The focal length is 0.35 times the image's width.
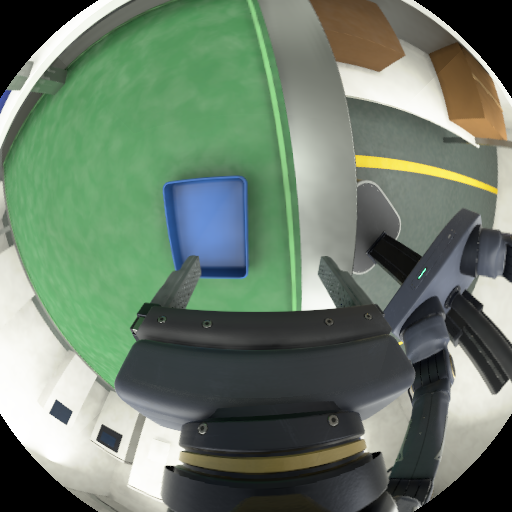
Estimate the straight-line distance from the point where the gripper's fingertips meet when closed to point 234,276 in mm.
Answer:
102

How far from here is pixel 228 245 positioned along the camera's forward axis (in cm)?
26.4

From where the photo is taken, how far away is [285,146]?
0.681 feet

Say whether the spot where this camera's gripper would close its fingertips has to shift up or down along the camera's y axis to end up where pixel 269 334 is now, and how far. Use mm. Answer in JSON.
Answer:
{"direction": "down", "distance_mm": 21}

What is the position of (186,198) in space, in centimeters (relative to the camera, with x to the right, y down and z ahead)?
(-9.8, -8.1, 23.4)

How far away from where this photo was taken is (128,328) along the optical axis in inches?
14.23

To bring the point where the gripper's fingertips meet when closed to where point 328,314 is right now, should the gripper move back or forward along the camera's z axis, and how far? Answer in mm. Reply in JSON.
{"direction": "back", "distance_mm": 91}

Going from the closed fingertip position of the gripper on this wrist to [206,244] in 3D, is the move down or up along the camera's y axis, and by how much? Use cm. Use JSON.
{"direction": "up", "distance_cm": 2.6}

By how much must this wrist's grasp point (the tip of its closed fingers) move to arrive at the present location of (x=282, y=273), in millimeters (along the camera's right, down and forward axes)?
(38, 19, 124)

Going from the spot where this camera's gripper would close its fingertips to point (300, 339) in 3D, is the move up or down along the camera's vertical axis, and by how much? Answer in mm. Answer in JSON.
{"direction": "down", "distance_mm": 22}

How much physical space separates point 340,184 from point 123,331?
1.942 feet

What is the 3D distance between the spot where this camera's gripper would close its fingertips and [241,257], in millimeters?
112

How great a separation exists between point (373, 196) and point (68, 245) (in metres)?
1.235

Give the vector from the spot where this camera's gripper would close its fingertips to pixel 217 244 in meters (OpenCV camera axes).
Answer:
(-0.061, -0.026, 0.100)

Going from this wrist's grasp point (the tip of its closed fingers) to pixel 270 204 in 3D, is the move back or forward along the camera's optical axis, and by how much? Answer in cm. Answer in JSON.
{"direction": "forward", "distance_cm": 7.8}

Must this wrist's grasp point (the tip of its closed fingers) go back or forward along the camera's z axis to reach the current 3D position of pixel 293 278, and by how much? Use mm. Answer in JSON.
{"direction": "forward", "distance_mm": 121}

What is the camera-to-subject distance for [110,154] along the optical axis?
198 mm

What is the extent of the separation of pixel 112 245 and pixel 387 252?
3.616 feet

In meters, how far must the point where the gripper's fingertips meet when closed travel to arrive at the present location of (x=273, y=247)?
0.109

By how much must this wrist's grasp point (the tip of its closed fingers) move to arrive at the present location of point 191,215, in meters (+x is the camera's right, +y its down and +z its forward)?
(-0.097, -0.067, 0.081)
